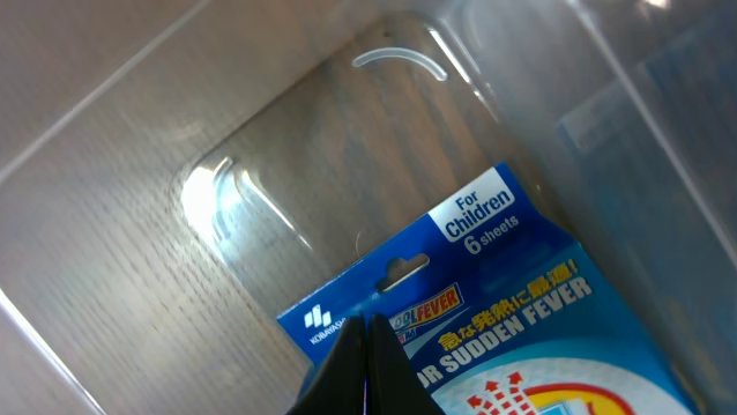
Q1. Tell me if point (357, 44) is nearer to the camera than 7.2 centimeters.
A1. no

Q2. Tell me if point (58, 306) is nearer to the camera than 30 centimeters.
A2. yes

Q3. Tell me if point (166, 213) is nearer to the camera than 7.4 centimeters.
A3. no

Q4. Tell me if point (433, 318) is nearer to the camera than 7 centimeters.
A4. no

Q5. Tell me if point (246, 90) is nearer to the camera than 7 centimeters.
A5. no

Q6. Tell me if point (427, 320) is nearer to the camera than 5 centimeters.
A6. no

